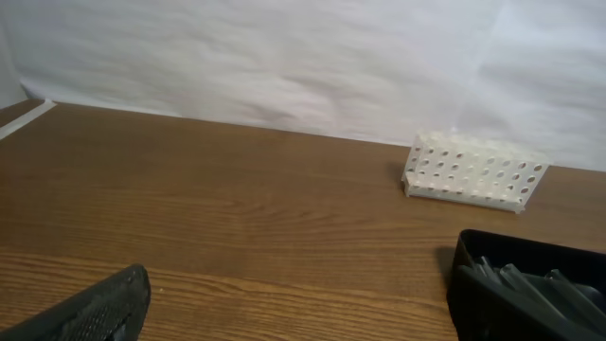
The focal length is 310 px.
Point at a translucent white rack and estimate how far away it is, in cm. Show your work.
Location: (466, 170)
Edge pixels: (407, 161), (538, 181)
Size in the image = sqrt((538 - 407)^2 + (181 - 161)^2) = 133 px
Actual size ≈ 19.0 cm
Depth = focal length * actual size / size in the image = 310 * 19.0 / 133 = 44.3 cm
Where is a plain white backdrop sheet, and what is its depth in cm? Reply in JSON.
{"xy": [354, 69], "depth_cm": 58.0}
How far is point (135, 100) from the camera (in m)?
0.641
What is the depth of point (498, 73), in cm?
56.5
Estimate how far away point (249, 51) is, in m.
0.578
